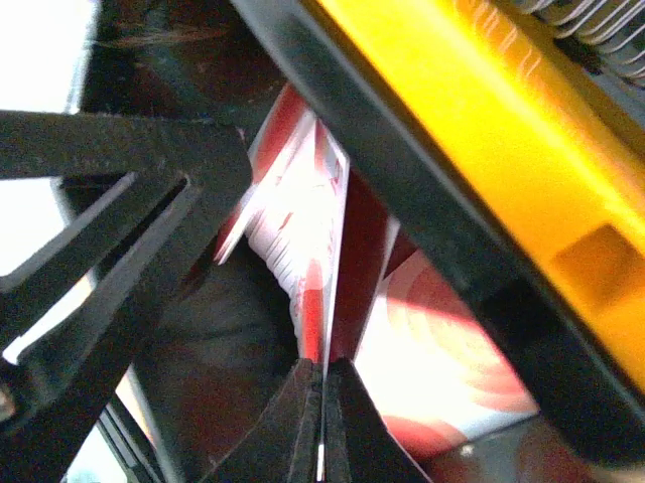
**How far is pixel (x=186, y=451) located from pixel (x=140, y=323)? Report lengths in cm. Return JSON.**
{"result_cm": 6.1}

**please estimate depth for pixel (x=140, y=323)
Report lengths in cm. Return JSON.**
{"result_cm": 7.6}

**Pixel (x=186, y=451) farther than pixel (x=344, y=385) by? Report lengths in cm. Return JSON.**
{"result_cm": 4.1}

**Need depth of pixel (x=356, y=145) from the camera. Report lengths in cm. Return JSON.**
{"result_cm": 5.4}

